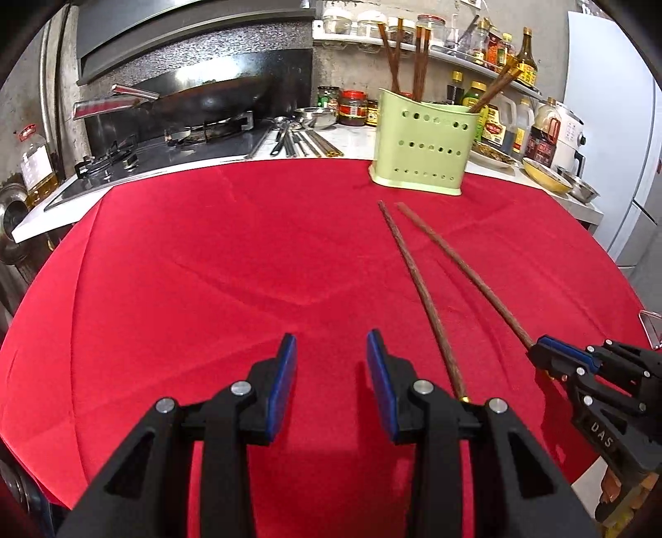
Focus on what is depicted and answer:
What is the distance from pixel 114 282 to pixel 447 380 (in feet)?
0.970

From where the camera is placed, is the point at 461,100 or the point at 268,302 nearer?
the point at 268,302

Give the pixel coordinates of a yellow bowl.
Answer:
(546,178)

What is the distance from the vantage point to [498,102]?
23.12 inches

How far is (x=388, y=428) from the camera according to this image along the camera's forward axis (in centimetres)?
6.5

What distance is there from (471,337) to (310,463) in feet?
0.452

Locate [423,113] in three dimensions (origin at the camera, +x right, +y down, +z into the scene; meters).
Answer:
(0.118, -0.209, 0.257)

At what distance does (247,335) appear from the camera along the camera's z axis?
6.31 inches

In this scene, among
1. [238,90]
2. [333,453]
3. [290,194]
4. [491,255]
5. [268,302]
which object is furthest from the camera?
[238,90]

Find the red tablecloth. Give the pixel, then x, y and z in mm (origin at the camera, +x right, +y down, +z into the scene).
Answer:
[207,269], at (-107, -8, 203)

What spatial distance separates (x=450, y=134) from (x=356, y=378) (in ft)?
1.045

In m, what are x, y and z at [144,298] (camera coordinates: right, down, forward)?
(-0.159, 0.016, 0.175)

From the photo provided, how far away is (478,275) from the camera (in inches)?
8.20

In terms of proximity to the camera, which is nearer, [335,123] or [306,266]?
[306,266]

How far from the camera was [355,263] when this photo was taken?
21.6cm

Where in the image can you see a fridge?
[612,124]

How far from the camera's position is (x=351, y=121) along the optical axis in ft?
2.185

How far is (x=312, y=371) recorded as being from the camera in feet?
0.477

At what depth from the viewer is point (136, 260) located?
20.8 centimetres
